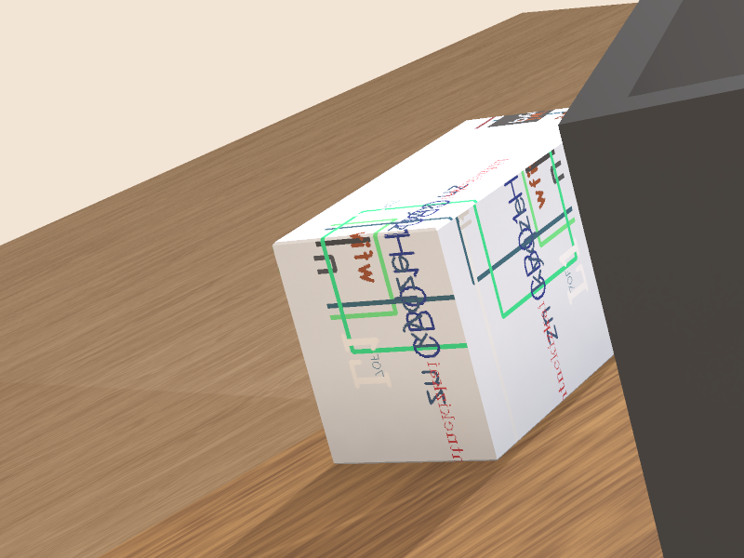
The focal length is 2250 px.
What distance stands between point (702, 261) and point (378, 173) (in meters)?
5.071

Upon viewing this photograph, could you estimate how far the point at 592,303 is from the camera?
2.457 feet

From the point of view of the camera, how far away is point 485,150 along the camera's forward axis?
2.474ft

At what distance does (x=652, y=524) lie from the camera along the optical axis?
617 mm

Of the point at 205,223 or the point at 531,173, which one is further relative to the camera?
the point at 205,223

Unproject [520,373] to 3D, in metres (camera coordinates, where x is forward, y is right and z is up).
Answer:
(0.708, 0.047, -0.030)

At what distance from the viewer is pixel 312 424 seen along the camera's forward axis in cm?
374.8

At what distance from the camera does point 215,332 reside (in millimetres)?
4438

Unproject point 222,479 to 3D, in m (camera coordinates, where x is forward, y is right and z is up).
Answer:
(3.603, -0.239, -0.321)

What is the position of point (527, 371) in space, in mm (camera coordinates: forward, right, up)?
(711, 49, -29)

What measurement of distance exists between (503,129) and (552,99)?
4.938m

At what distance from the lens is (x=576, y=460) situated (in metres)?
0.677

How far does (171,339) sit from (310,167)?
1281 mm

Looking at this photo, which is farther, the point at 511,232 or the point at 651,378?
the point at 511,232

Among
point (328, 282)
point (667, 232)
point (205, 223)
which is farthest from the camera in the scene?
point (205, 223)

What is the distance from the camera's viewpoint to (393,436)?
0.711m

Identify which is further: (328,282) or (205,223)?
(205,223)

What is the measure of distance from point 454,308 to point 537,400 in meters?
0.053

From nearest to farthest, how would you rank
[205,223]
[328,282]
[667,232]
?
[667,232] → [328,282] → [205,223]

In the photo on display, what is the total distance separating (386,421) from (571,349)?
0.069 meters

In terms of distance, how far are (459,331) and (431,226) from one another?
34 mm

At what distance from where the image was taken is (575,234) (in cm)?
74.2

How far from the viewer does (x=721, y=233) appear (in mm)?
336
